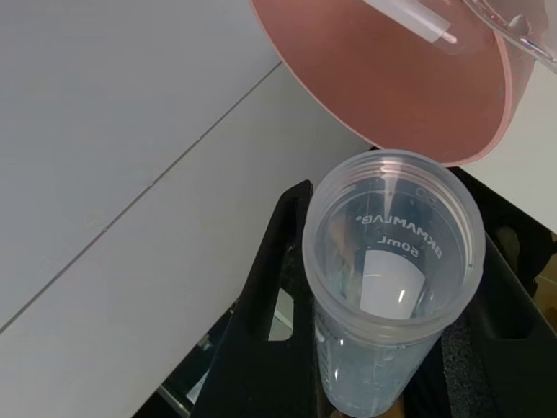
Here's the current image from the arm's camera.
The camera is separated from the point at (541, 375) by 6.6 cm.
The point at (541, 375) and the point at (475, 226) are 2.8 cm apart.
Ranking the point at (95, 132) and the point at (140, 208) by depth, the farther comes out as the point at (140, 208).
The range from the camera to the point at (475, 226) is 8.3 cm.
The point at (208, 287) appears at a camera distance of 58.3 cm.
The point at (95, 132) and the point at (208, 287) are 30.6 cm apart.
The distance from the camera to the point at (517, 187) is 33.8 cm.
